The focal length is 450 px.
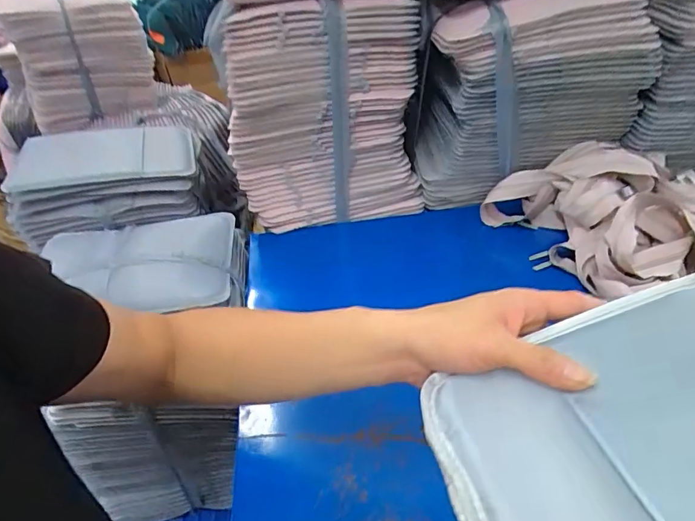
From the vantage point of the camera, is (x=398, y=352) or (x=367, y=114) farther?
(x=367, y=114)

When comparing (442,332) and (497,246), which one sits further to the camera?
(497,246)

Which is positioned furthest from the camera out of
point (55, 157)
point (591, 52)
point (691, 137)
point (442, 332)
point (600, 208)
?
point (55, 157)

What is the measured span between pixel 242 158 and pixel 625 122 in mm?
633

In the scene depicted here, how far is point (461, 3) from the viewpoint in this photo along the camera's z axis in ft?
2.256

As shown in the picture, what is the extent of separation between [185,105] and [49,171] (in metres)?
0.405

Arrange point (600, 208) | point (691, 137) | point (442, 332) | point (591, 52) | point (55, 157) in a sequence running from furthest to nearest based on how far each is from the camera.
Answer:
point (55, 157) → point (691, 137) → point (591, 52) → point (600, 208) → point (442, 332)

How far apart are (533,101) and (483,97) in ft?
0.284

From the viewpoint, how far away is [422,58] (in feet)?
2.268

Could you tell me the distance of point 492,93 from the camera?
682mm

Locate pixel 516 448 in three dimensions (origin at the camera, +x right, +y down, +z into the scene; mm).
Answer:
(104, 116, 279)

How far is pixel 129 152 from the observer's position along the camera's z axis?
0.827 m

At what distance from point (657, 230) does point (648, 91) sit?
0.240 metres

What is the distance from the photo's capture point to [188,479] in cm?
79.5

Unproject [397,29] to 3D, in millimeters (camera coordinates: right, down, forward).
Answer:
(74, -343, 676)

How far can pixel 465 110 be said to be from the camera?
2.342 ft

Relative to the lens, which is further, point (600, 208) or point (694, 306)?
point (600, 208)

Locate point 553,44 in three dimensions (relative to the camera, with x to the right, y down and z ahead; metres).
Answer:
(0.301, -0.317, 0.671)

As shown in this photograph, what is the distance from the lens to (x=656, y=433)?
0.269 metres

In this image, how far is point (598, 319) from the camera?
320 millimetres

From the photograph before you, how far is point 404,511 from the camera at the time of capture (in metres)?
0.403

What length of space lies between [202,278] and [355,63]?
37.9cm

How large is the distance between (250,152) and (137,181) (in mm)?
188
